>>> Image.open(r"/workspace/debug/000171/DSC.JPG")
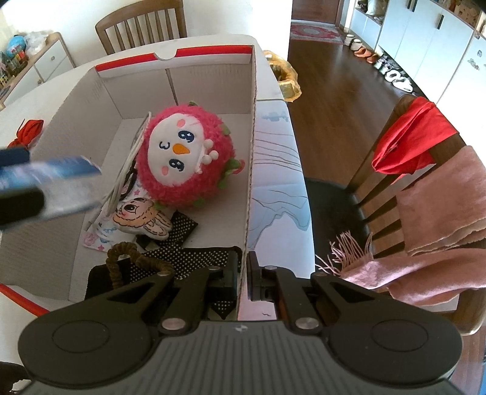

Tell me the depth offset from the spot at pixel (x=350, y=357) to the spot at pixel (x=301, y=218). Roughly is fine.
In this image, the spot at pixel (x=301, y=218) is behind the spot at pixel (x=350, y=357) by roughly 181 millimeters.

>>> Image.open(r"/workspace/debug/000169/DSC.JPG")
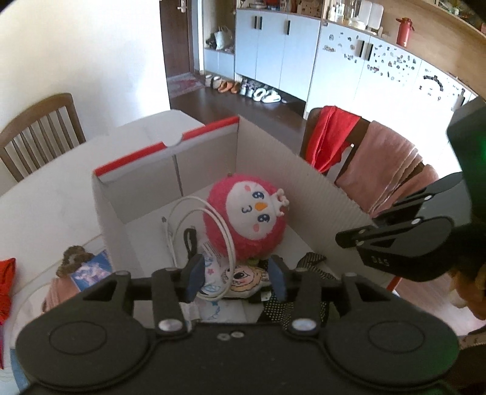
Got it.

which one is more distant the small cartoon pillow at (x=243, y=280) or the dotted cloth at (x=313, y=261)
As for the small cartoon pillow at (x=243, y=280) and the dotted cloth at (x=313, y=261), the farther away is the dotted cloth.

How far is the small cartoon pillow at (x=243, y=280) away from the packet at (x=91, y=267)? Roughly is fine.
Between the small cartoon pillow at (x=243, y=280) and the packet at (x=91, y=267), the distance is 162 millimeters.

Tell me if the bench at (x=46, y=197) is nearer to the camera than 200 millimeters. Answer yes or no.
No

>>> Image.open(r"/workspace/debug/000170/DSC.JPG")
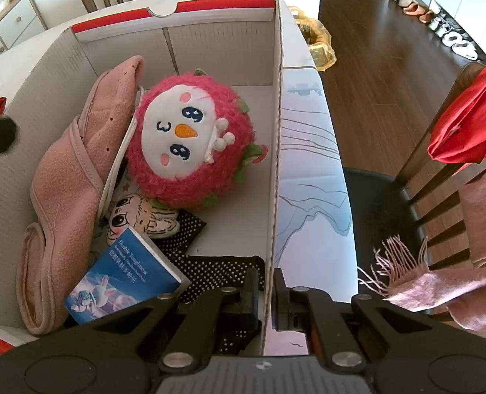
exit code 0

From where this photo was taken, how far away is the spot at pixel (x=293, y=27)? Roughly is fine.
The spot at pixel (x=293, y=27) is at a depth of 320 millimeters.

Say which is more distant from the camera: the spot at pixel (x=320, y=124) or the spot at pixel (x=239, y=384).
In this photo, of the spot at pixel (x=320, y=124) and the spot at pixel (x=239, y=384), the more distant one is the spot at pixel (x=320, y=124).

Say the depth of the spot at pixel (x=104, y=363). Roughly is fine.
The z-distance from the camera to the spot at pixel (x=104, y=363) is 47 millimeters.

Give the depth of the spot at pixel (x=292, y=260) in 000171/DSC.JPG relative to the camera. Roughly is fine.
The scene depth at the spot at pixel (x=292, y=260) in 000171/DSC.JPG is 199 millimeters.

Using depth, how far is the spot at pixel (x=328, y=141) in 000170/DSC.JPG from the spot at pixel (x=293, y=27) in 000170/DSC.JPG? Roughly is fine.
Measured point to point, the spot at pixel (x=328, y=141) in 000170/DSC.JPG and the spot at pixel (x=293, y=27) in 000170/DSC.JPG are 193 millimeters apart.

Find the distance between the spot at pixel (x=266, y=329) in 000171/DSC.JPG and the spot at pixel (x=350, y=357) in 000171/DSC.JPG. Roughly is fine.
The segment joining the spot at pixel (x=266, y=329) in 000171/DSC.JPG and the spot at pixel (x=350, y=357) in 000171/DSC.JPG has a length of 23 millimeters.

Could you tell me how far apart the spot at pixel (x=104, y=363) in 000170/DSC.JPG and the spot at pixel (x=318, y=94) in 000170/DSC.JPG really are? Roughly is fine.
The distance of the spot at pixel (x=104, y=363) in 000170/DSC.JPG from the spot at pixel (x=318, y=94) in 000170/DSC.JPG is about 274 millimeters.

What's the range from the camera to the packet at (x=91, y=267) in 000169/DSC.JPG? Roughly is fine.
The packet at (x=91, y=267) in 000169/DSC.JPG sits 199 millimeters from the camera.

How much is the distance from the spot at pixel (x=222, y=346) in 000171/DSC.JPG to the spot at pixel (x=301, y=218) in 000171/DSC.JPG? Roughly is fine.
Measured in 3D, the distance from the spot at pixel (x=222, y=346) in 000171/DSC.JPG to the spot at pixel (x=301, y=218) in 000171/DSC.JPG is 186 millimeters.

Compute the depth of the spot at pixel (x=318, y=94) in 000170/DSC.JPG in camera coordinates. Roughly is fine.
The depth of the spot at pixel (x=318, y=94) in 000170/DSC.JPG is 262 millimeters.

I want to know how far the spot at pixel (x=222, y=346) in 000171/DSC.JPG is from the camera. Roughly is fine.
Along the camera's viewing axis, the spot at pixel (x=222, y=346) in 000171/DSC.JPG is 45 millimeters out.

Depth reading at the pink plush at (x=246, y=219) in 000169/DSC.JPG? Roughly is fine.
Relative to the camera, the pink plush at (x=246, y=219) in 000169/DSC.JPG sits at a depth of 207 millimeters.

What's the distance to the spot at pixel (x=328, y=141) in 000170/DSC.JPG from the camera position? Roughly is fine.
The camera's distance to the spot at pixel (x=328, y=141) in 000170/DSC.JPG comes out to 237 millimeters.

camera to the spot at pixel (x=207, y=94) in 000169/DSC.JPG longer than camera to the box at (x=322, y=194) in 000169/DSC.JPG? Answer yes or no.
Yes

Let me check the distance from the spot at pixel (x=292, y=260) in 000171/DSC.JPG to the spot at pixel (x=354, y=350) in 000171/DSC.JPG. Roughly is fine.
The Euclidean distance from the spot at pixel (x=292, y=260) in 000171/DSC.JPG to the spot at pixel (x=354, y=350) in 000171/DSC.JPG measures 163 millimeters.

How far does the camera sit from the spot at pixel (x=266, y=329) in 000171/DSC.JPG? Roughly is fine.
From the lens, the spot at pixel (x=266, y=329) in 000171/DSC.JPG is about 52 millimeters away.

